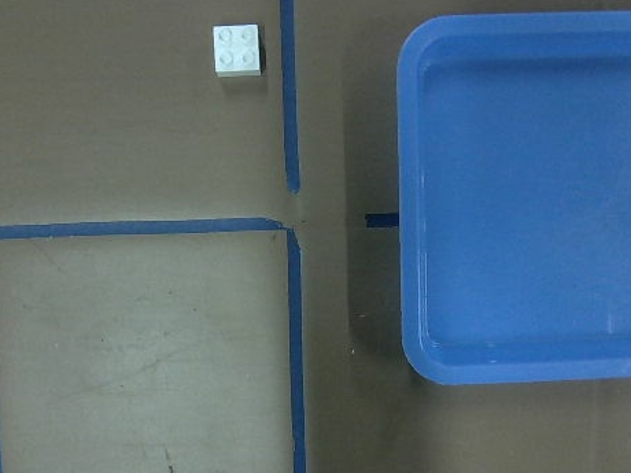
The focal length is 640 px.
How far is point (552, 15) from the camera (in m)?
0.449
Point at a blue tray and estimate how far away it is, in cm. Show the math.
Pixel: (564, 135)
Endpoints: (561, 14), (568, 378)
Size in the image = √((568 - 561)² + (378 - 14)²) = 364 px
Physical size ≈ 26.3 cm
Depth = focal length × physical size / size in the image = 640 × 26.3 / 364 = 46.2 cm
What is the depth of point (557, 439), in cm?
51.4
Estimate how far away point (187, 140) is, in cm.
48.2
